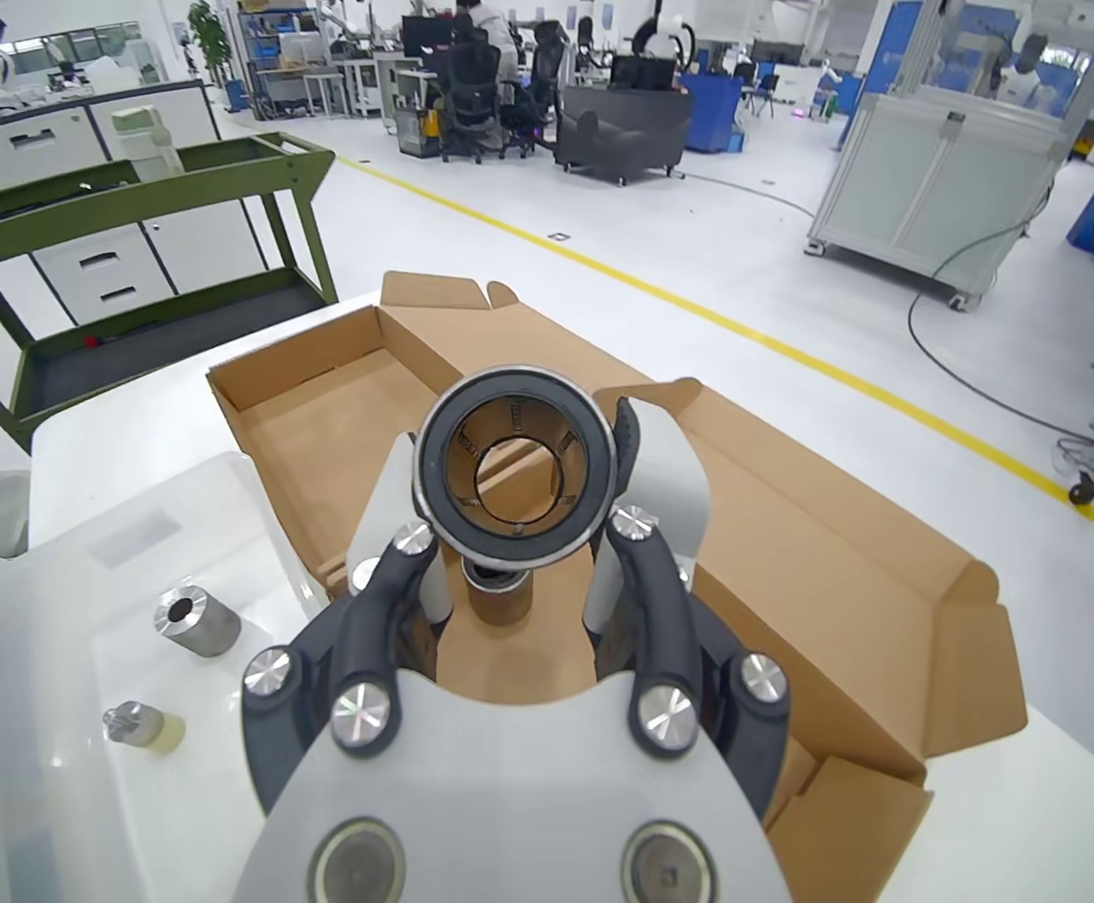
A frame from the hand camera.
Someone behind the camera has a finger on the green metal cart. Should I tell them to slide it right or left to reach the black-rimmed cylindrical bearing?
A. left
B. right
B

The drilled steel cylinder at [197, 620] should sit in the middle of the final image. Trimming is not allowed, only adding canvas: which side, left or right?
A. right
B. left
B

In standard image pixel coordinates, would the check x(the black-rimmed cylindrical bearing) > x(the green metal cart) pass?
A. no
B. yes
B

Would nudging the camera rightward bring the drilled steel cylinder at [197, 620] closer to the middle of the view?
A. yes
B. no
B

